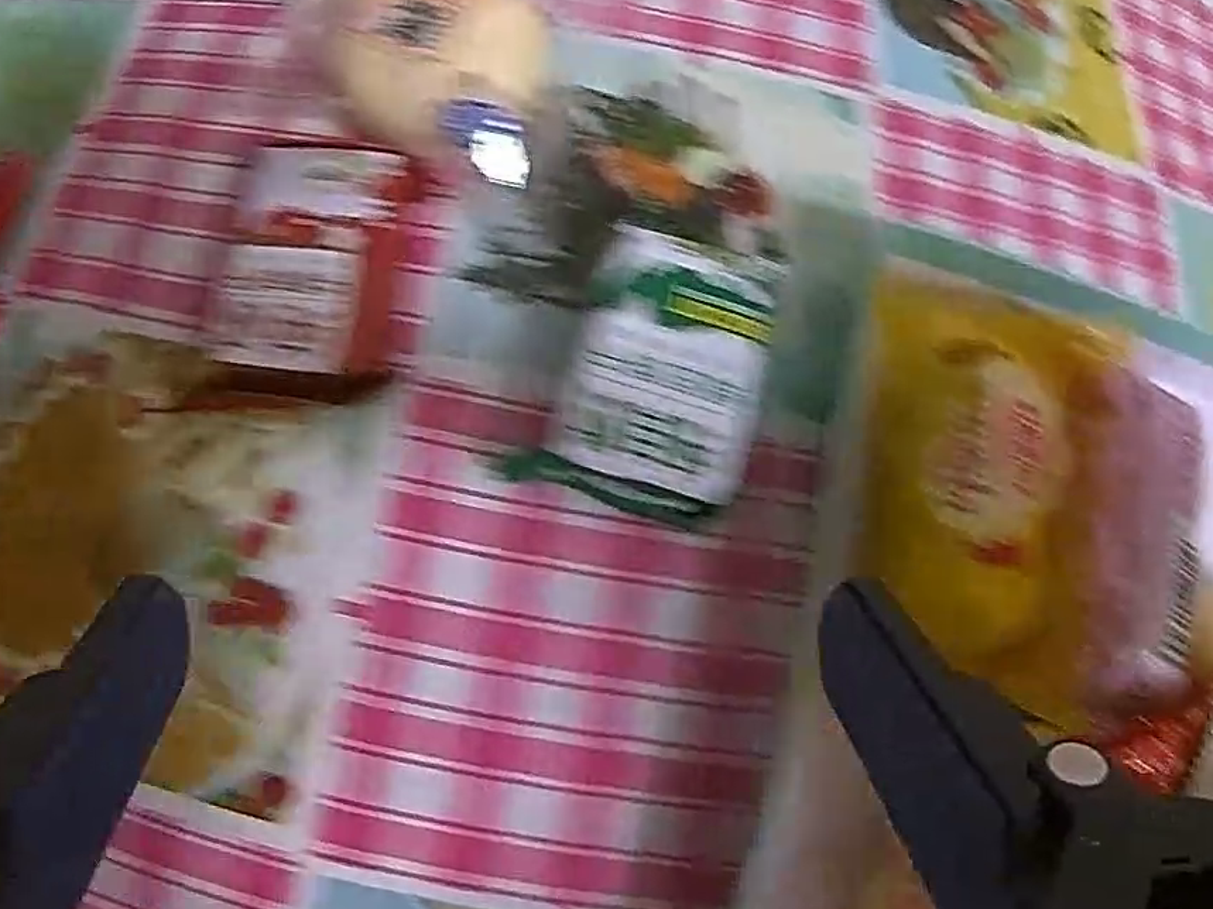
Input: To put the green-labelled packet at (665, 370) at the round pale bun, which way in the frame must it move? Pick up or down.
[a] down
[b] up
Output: b
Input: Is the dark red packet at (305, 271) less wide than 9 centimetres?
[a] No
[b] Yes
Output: b
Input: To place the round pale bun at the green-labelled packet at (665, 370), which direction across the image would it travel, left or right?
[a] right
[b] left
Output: a
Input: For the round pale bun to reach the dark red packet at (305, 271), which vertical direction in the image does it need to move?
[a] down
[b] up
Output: a
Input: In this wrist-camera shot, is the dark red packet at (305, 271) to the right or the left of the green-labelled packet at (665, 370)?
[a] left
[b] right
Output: a
